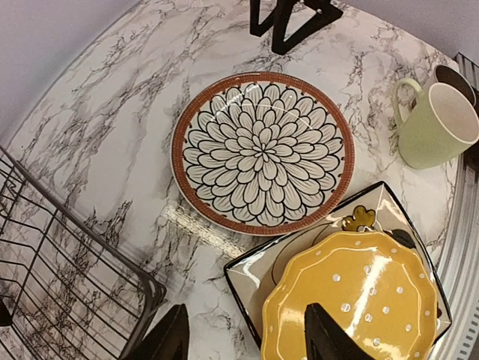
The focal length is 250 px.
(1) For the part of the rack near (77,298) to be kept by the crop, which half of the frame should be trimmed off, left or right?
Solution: Right
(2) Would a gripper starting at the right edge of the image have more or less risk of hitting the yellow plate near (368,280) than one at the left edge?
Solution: More
